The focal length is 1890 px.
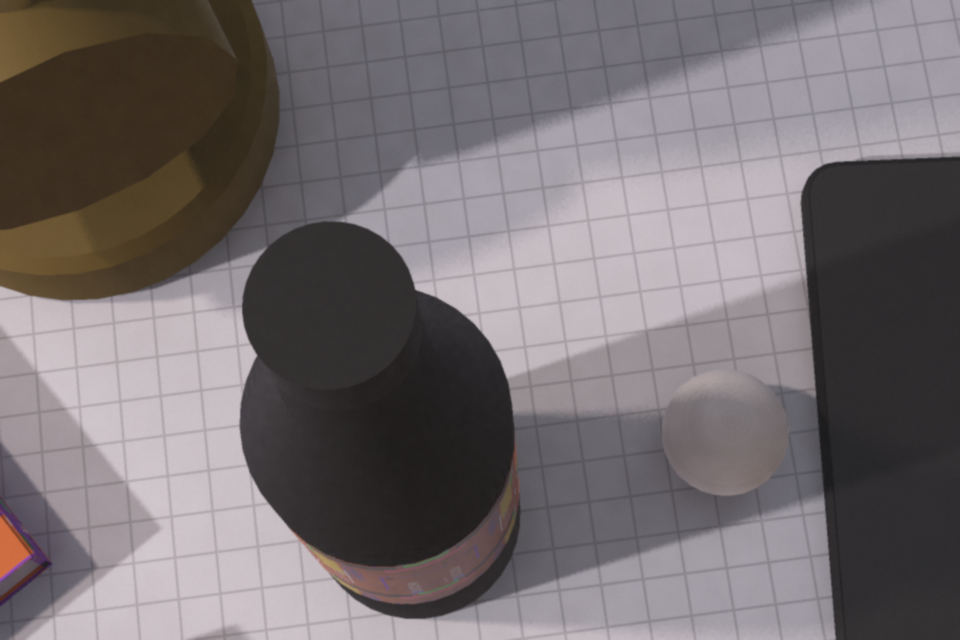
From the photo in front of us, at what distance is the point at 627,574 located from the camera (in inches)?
21.31

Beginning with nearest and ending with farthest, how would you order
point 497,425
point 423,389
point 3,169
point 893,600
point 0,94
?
point 423,389 → point 497,425 → point 0,94 → point 3,169 → point 893,600

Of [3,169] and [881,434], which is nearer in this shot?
[3,169]

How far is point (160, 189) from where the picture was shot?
0.539m

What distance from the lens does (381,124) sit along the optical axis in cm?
57.9

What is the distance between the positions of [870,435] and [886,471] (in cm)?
1.1

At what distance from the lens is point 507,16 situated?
0.587 metres

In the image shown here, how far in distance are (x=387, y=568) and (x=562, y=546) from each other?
4.79 inches

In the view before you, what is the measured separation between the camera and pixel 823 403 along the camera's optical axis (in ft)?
1.786

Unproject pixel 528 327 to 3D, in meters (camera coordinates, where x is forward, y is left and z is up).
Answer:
(0.561, -0.014, -0.002)

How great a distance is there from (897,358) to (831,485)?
0.042m

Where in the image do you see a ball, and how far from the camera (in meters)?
(725, 432), 0.515 meters

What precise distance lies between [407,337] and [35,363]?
269mm

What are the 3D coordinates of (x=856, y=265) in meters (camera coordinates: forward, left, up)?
(0.554, -0.110, 0.016)

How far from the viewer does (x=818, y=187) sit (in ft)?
1.838

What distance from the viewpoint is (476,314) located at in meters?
0.562

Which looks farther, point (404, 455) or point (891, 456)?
point (891, 456)

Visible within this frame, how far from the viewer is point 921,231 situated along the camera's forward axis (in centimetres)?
55.6
